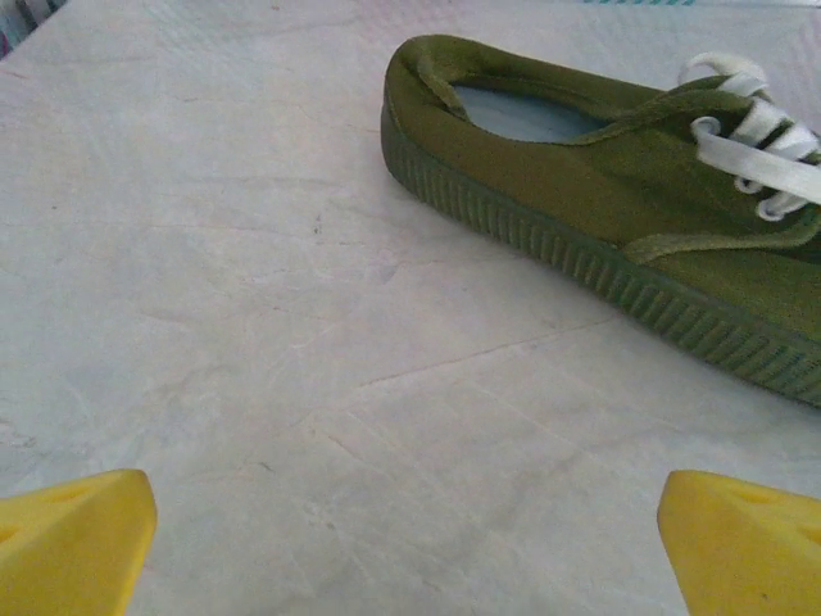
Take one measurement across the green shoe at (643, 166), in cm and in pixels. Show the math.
True size ≈ 9.3 cm
Edge pixels: (579, 280), (706, 55)
Size in the image = √((706 − 579)² + (280 − 55)²) = 258 px
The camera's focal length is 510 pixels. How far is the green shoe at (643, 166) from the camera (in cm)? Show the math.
Distance from the camera = focal length × true size / size in the image = 510 × 9.3 / 258 = 18.4 cm
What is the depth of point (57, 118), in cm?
27.7
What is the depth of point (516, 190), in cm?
18.4
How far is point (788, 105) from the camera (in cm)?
29.1
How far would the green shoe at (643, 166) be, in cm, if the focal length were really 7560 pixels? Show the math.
Distance from the camera = focal length × true size / size in the image = 7560 × 9.3 / 258 = 272.5 cm
